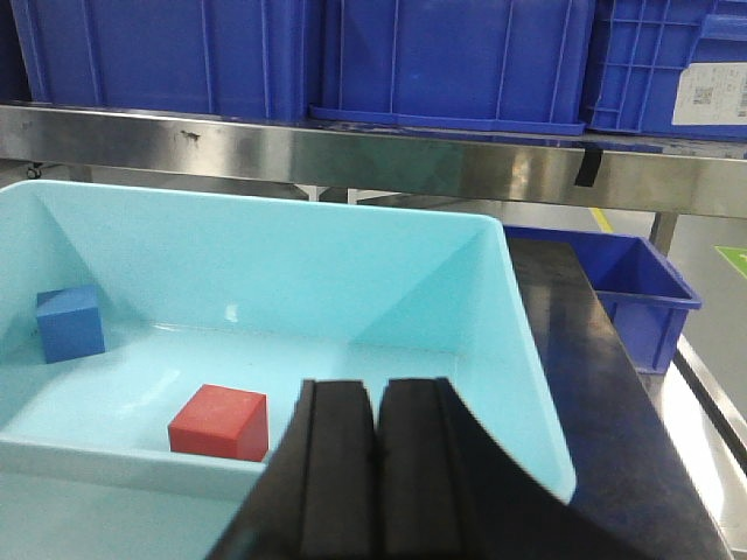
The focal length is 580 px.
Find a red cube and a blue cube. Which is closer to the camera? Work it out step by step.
Red cube: at (218, 424), depth ≈ 26.8 cm
Blue cube: at (69, 323), depth ≈ 36.0 cm
Depths: 26.8 < 36.0
Answer: red cube
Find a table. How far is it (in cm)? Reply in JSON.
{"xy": [584, 398], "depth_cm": 37.1}
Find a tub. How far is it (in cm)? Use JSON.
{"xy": [351, 281], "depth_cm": 38.3}
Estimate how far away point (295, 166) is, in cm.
59.6
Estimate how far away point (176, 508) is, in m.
0.189
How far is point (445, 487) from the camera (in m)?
0.079
